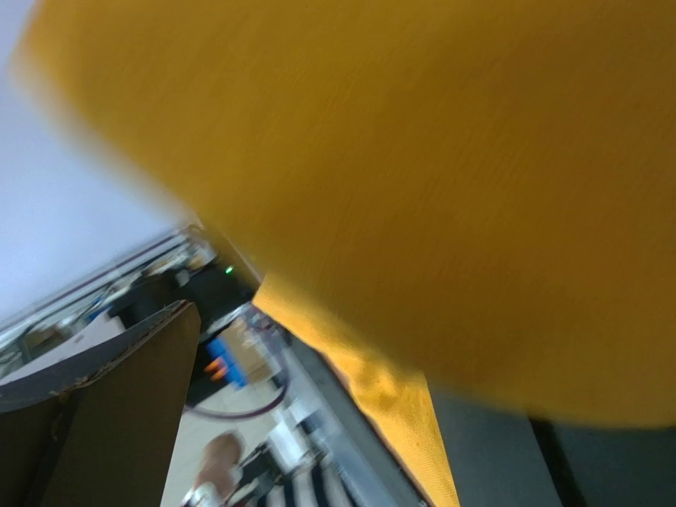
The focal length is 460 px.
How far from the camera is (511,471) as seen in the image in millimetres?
85

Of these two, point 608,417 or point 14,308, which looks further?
point 14,308

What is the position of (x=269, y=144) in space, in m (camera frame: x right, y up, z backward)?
(-0.010, 0.016, -0.066)

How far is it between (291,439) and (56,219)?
0.759m

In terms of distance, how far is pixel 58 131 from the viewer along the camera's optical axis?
60.8 centimetres

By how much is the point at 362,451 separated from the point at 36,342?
65.2cm

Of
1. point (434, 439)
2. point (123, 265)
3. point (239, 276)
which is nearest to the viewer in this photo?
point (434, 439)

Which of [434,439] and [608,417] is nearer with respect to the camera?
[608,417]

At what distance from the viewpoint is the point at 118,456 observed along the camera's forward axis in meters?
0.087

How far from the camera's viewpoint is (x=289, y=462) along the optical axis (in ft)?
3.798

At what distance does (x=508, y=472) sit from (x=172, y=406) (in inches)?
3.26

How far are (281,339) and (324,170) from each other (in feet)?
1.722

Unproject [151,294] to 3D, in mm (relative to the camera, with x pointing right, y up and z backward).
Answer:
(-202, -45, -479)

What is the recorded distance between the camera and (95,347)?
9.9 centimetres

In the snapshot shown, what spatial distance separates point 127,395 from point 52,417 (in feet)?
0.086

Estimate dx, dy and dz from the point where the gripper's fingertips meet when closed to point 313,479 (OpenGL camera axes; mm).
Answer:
(-50, -531, -948)

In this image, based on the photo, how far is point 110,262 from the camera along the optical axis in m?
0.831

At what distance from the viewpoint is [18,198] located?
2.099ft

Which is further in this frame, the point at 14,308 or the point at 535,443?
the point at 14,308

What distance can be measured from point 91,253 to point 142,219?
0.108 m

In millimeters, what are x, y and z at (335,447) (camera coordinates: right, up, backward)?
(-4, -298, -697)

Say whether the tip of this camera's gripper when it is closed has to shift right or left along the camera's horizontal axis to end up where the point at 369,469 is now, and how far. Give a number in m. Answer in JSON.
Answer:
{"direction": "right", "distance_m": 0.044}

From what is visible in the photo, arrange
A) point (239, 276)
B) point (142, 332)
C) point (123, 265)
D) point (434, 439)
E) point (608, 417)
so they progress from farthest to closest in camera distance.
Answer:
point (123, 265)
point (239, 276)
point (434, 439)
point (142, 332)
point (608, 417)

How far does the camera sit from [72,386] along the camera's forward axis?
75 mm

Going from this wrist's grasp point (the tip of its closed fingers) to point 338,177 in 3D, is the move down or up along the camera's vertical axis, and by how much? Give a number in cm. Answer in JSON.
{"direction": "up", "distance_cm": 2.7}

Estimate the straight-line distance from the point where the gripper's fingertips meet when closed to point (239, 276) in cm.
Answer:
39.0

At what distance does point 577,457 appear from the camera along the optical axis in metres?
0.064
